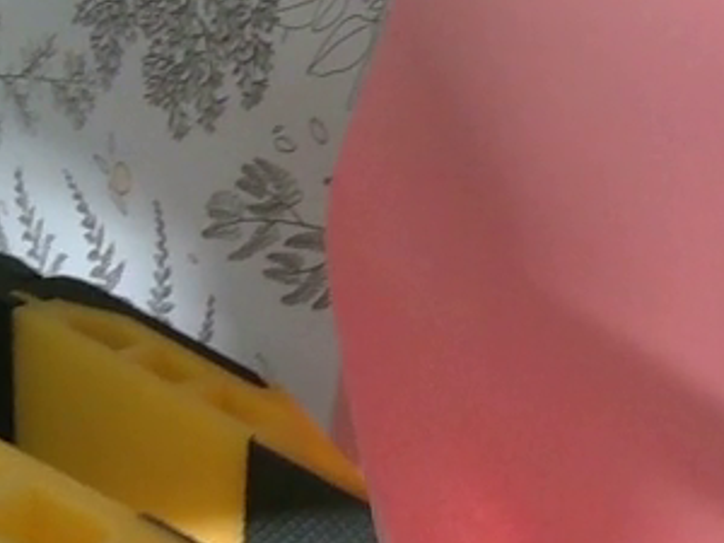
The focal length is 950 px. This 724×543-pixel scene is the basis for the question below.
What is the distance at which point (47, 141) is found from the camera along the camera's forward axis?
0.840ft

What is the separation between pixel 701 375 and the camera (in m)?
0.119

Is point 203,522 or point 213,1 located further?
point 213,1

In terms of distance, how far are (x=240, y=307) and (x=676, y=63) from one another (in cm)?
10.5

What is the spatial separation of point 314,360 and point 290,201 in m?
0.030

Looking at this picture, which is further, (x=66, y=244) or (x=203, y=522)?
(x=66, y=244)

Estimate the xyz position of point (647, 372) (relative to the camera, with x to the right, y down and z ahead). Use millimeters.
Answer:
(39, 14, 125)

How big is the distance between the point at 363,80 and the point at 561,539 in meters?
0.083

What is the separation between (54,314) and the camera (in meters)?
0.141

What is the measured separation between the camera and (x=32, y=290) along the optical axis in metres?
0.148

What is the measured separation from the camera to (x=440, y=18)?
0.151m

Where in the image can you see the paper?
(715, 177)

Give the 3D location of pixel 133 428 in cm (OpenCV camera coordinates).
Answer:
(-3.2, 2.2, 13.4)

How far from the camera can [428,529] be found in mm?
156

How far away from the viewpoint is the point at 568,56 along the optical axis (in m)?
0.134

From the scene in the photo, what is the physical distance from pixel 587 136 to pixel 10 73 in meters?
0.188

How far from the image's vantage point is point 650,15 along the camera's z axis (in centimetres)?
12.4

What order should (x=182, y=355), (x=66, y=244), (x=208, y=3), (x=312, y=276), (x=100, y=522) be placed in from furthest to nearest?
(x=66, y=244)
(x=208, y=3)
(x=312, y=276)
(x=182, y=355)
(x=100, y=522)
